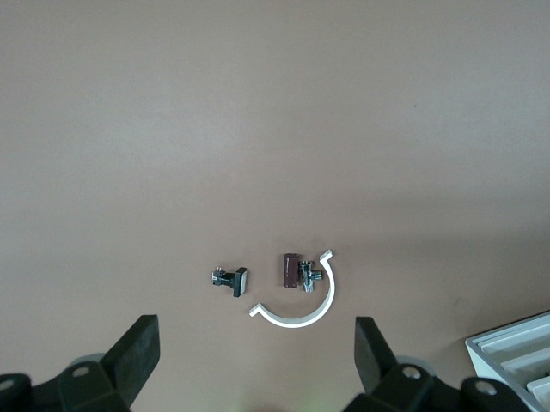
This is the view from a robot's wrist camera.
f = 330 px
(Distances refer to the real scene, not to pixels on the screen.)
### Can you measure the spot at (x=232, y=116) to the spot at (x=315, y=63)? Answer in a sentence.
That's roughly 6.9 inches.

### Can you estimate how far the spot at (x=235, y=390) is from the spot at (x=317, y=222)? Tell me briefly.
About 15.6 inches apart.

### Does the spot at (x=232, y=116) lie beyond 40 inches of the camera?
No.

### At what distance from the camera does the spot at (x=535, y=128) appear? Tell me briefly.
23.3 inches from the camera.

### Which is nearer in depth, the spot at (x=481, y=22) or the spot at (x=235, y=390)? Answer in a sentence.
The spot at (x=481, y=22) is nearer the lens.

